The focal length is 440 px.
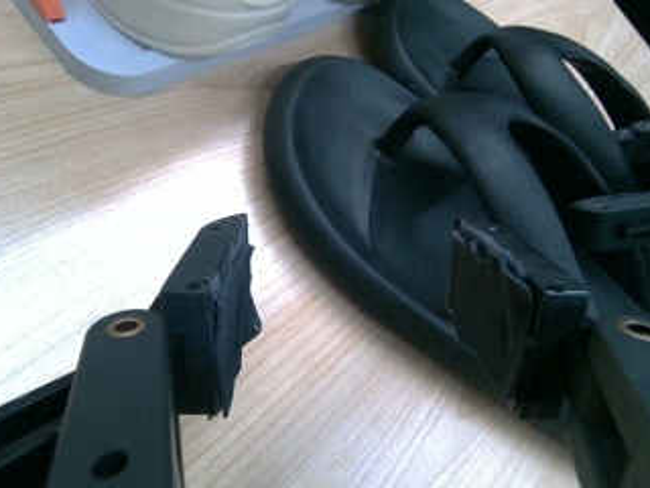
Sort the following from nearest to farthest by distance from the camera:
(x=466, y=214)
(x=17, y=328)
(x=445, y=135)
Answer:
(x=17, y=328), (x=445, y=135), (x=466, y=214)

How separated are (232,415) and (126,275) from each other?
0.060 meters

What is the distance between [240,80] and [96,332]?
16.2 centimetres

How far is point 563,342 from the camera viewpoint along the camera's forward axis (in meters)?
0.075

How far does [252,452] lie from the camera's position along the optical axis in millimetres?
147

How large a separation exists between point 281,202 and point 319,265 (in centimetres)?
3.0

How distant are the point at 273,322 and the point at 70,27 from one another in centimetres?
13.5

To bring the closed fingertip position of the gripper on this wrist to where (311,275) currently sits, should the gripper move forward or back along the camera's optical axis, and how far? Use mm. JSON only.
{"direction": "forward", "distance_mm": 71}

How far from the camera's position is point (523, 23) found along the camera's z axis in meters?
0.358

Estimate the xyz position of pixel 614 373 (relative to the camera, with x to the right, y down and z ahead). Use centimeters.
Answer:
(4.1, 1.8, 6.3)

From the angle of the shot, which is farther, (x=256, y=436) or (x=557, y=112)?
(x=557, y=112)

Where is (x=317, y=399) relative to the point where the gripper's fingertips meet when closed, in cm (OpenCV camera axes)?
(-0.8, 5.6, 5.3)

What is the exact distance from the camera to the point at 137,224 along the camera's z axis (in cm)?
15.6

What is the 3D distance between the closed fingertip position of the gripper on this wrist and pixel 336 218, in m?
0.067

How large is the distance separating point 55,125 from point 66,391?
12.5 centimetres

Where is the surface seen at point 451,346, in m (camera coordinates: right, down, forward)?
(0.050, 0.040, 0.175)

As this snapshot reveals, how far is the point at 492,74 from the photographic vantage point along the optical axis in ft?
0.849

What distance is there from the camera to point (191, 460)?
0.138 metres

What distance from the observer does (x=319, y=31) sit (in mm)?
241

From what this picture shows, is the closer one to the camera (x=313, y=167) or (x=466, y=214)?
(x=313, y=167)

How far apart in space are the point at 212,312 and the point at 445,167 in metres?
0.168

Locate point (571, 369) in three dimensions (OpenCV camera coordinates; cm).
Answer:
(4.2, 2.1, 7.6)

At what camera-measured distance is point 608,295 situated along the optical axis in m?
0.223

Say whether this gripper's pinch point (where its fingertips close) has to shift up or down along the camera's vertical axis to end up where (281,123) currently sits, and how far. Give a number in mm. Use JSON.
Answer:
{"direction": "up", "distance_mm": 52}

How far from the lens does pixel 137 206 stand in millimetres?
159

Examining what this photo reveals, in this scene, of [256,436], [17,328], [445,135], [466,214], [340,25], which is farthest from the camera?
[340,25]

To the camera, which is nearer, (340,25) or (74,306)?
(74,306)
